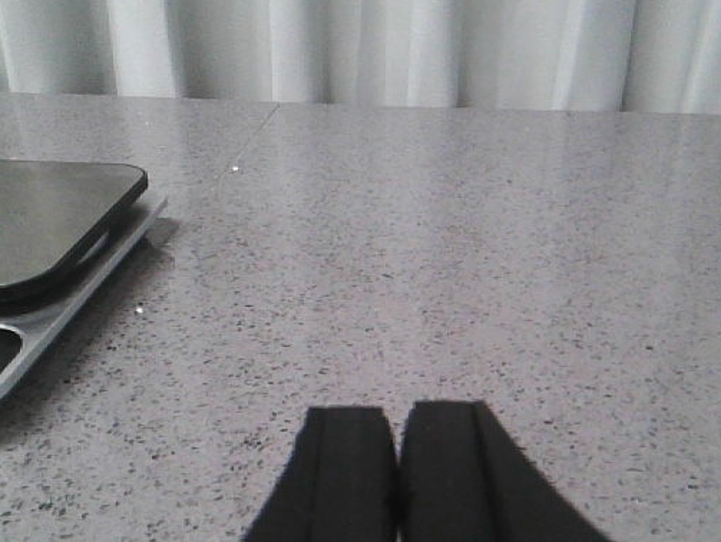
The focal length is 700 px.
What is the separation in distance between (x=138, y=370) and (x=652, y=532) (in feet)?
0.628

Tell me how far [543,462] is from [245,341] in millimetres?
131

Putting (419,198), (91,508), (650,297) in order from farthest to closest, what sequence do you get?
1. (419,198)
2. (650,297)
3. (91,508)

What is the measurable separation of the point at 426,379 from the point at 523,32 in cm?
48.6

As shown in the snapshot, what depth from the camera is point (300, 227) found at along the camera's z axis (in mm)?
408

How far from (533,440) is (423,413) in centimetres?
15.2

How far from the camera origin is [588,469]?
231 millimetres

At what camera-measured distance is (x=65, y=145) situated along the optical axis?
21.39 inches

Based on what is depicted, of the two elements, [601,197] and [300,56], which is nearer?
[601,197]

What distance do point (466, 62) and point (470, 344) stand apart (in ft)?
1.474

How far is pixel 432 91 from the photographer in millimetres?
671

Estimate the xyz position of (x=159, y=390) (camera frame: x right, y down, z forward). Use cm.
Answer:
(-7.5, 4.5, 26.9)

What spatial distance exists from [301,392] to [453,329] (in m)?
0.078

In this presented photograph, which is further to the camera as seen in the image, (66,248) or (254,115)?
(254,115)

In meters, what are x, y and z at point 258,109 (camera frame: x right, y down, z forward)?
(-0.093, -0.148, 0.653)

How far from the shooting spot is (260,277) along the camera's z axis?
0.351m

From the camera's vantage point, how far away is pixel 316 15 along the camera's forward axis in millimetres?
657

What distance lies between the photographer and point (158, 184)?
1.540ft

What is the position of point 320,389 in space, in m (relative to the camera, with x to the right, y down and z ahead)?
(-0.015, 0.045, 0.269)

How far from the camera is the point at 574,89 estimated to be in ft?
2.164

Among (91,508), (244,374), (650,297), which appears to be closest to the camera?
(91,508)

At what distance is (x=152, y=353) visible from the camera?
290 millimetres

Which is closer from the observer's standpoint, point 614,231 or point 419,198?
point 614,231
